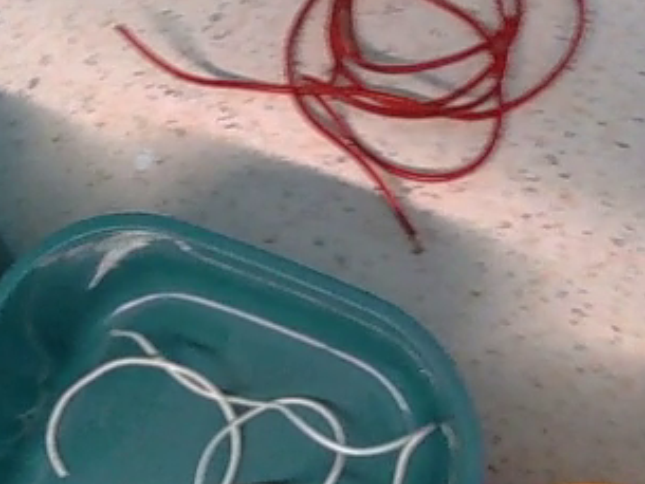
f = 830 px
Input: Less than 0.7 metres between the lens and the surface at [142, 470]?
Output: Yep.
Input: Length of the straight line joining the surface at [134, 258] and the surface at [142, 470]? Answer in a sentence.
Output: A string stretched from the surface at [134, 258] to the surface at [142, 470] would measure 0.081 metres.
Input: Let me know the depth of the surface at [411, 28]. Answer in a sentence.
Output: In camera coordinates, the surface at [411, 28] has a depth of 0.345 metres.
Input: Report the depth value at the surface at [134, 258]. Answer in a sentence.
Output: The distance between the camera and the surface at [134, 258] comes out to 0.296 metres.
Input: From where this photo was taken, how far away is the surface at [330, 100]? Answer in a sentence.
Output: The range from the camera to the surface at [330, 100] is 0.341 metres.
